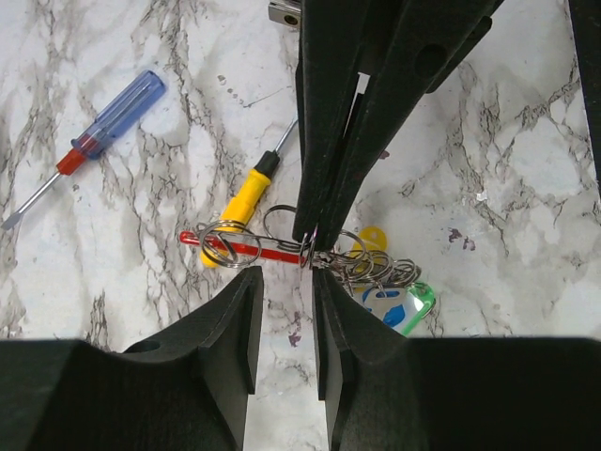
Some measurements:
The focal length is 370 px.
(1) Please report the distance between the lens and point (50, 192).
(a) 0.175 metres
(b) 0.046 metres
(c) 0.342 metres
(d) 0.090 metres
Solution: c
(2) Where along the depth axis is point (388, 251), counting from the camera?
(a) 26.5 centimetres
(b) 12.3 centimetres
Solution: a
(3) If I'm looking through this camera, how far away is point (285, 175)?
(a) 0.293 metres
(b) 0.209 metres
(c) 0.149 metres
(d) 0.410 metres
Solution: a
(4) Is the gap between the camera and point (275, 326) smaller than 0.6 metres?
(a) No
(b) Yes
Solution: b
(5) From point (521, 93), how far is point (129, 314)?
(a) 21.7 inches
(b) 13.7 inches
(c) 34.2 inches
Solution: b
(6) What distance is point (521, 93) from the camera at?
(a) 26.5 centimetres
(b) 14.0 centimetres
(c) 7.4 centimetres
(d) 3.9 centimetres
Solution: a
